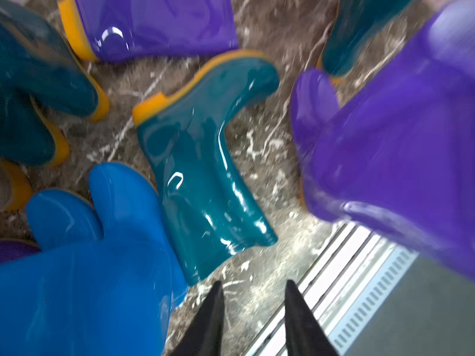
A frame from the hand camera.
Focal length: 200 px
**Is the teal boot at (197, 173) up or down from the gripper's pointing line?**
down

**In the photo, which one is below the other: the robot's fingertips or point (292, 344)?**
point (292, 344)

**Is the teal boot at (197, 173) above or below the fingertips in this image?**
above

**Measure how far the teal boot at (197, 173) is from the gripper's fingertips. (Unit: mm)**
239

